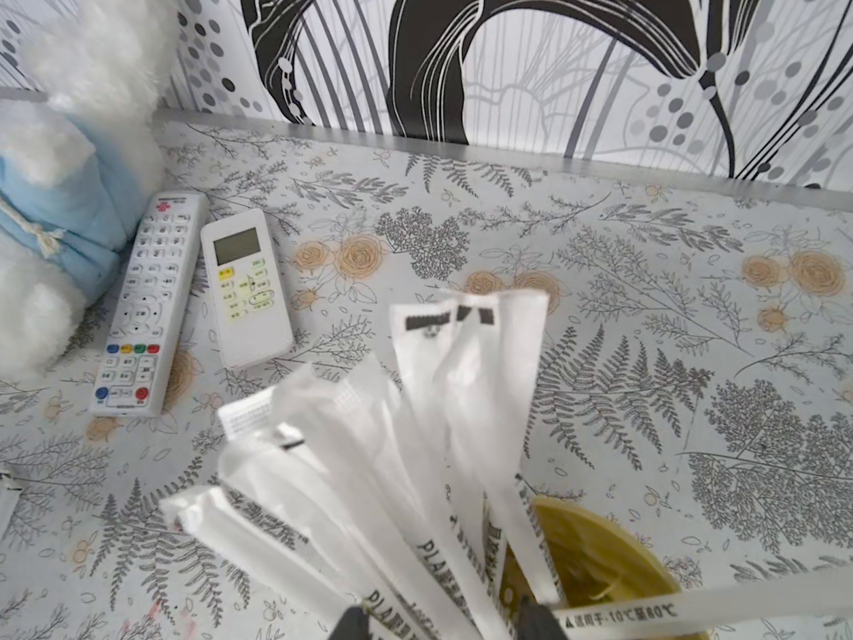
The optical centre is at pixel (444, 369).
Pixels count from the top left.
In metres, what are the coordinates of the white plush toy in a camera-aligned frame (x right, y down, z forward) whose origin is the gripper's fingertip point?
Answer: (-0.288, -0.121, 0.200)
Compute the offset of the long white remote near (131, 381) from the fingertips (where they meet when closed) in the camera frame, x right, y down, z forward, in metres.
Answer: (-0.228, -0.042, 0.236)
